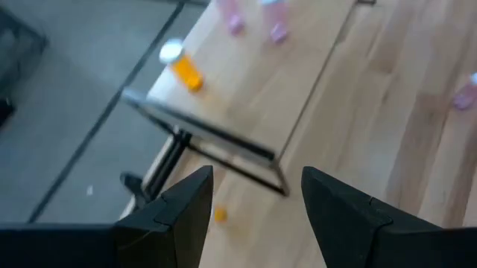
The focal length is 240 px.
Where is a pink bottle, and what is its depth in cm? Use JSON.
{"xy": [279, 24], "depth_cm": 27.3}
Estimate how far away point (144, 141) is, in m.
1.528
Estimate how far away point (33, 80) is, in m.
2.096
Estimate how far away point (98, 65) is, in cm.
194.3
